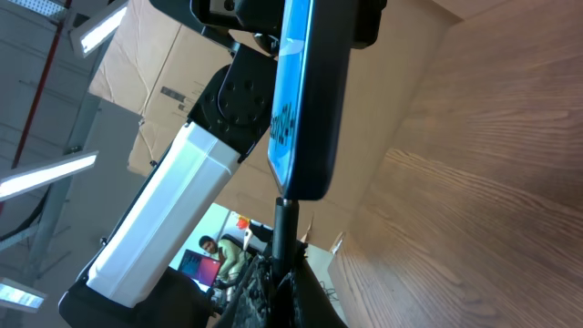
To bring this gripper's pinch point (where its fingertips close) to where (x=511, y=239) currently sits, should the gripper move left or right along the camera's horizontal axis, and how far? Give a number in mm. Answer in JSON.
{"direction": "right", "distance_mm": 307}

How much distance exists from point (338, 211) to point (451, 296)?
1.525 feet

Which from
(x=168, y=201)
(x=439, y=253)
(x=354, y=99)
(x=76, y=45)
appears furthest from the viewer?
(x=76, y=45)

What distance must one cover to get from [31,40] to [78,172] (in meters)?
1.320

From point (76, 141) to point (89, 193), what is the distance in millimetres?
667

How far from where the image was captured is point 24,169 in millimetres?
2224

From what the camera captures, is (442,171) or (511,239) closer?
(511,239)

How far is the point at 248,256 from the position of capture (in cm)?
357.0

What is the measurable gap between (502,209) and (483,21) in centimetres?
48.8

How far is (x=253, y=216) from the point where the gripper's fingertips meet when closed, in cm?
78.6

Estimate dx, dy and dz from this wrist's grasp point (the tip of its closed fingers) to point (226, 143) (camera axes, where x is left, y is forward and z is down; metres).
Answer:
(0.052, 0.150, -0.051)

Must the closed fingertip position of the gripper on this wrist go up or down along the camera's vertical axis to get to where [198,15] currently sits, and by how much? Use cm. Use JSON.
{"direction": "up", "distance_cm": 11.4}

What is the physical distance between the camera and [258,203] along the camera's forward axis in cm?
86.3

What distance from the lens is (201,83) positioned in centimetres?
80.0

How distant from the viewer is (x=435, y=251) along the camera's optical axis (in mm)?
528

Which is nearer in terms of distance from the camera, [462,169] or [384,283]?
[462,169]

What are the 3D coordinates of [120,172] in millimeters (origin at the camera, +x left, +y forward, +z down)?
(1875, 3274, 113)

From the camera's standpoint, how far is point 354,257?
2.602 feet

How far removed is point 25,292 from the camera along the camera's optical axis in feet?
10.088

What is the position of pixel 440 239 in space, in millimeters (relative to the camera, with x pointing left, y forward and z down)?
(-273, 531, 138)

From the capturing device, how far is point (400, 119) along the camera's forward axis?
87.6cm

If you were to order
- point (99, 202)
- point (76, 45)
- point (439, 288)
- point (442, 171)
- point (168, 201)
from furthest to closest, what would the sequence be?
point (99, 202) > point (76, 45) > point (442, 171) > point (439, 288) > point (168, 201)

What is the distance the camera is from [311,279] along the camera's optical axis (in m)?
0.074

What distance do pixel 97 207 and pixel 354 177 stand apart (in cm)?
342.4

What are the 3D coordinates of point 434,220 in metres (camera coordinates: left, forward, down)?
(-0.279, 0.566, 0.112)

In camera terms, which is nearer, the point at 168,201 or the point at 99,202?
the point at 168,201

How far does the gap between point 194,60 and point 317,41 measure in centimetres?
82.7
